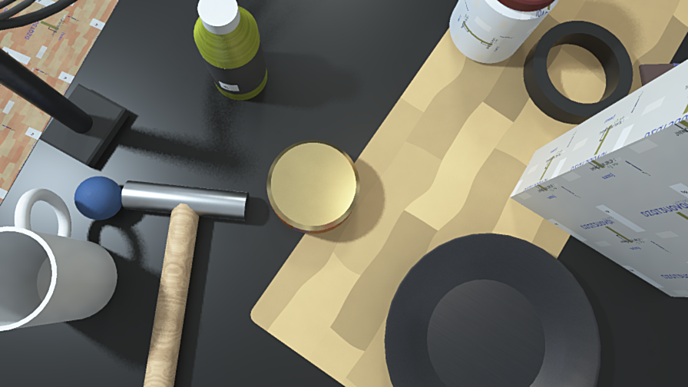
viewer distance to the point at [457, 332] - 459 mm
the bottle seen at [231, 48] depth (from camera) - 399 mm
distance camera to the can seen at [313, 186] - 444 mm
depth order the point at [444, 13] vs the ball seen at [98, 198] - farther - The point at [444, 13]
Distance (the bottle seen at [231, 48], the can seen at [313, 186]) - 136 mm
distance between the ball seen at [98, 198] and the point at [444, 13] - 388 mm
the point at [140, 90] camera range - 487 mm
